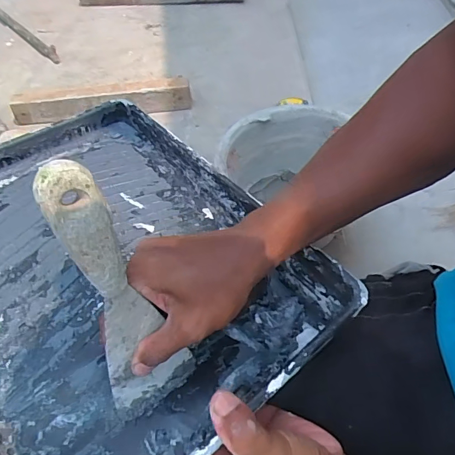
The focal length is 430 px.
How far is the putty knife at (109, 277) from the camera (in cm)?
27.9
